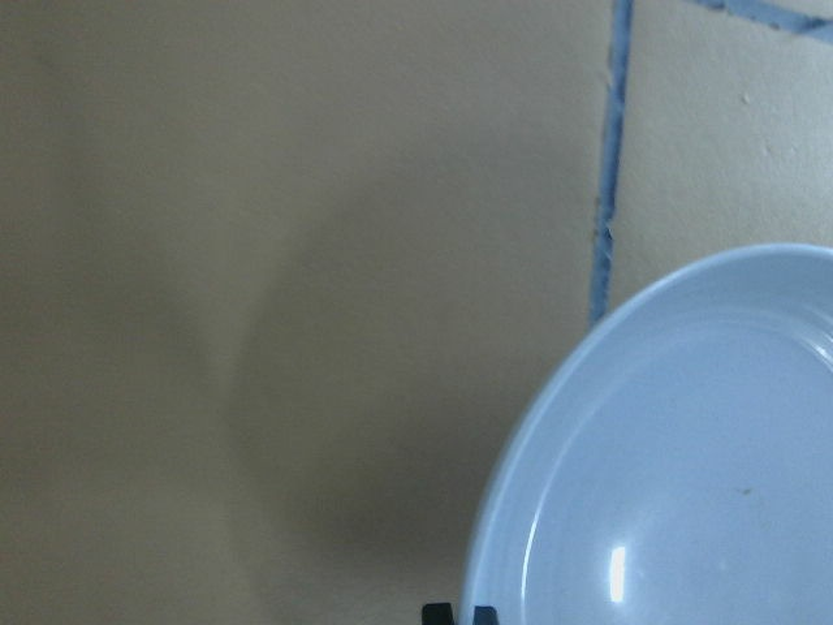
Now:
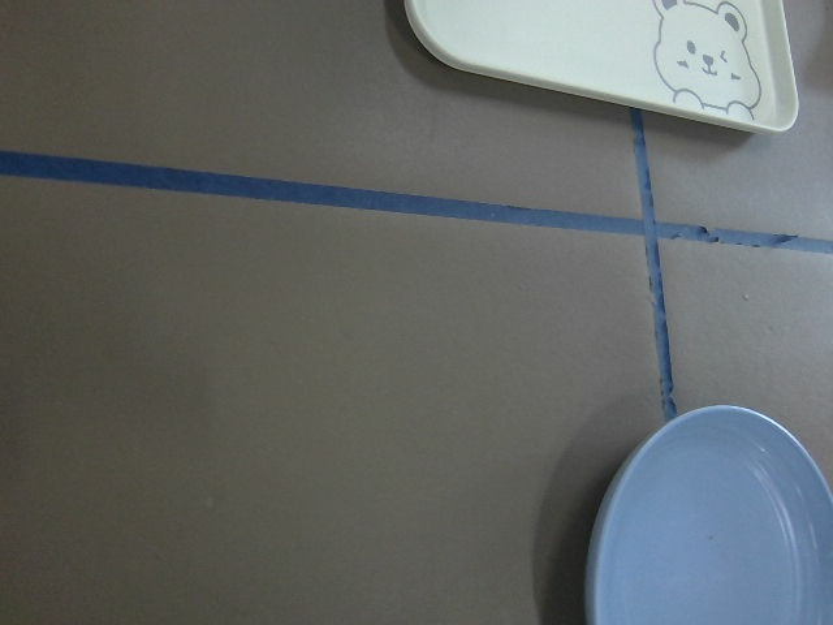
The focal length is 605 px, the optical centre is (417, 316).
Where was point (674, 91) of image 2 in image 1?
out of view
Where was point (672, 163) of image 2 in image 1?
out of view
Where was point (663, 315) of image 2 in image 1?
[619, 107]
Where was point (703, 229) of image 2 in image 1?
out of view
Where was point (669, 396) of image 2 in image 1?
[605, 225]
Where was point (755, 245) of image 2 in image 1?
[774, 25]
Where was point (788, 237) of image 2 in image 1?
[821, 22]
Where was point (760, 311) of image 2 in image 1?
[760, 123]
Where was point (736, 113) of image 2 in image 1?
out of view
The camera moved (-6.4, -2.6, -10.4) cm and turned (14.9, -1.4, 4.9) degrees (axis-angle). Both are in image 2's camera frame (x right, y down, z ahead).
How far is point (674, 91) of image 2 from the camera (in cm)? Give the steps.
Same point in image 1: out of view, so can't triangulate
Depth by eye: about 39.7 cm
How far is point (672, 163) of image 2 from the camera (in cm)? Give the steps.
Same point in image 1: out of view, so can't triangulate
Depth by eye: about 39.0 cm
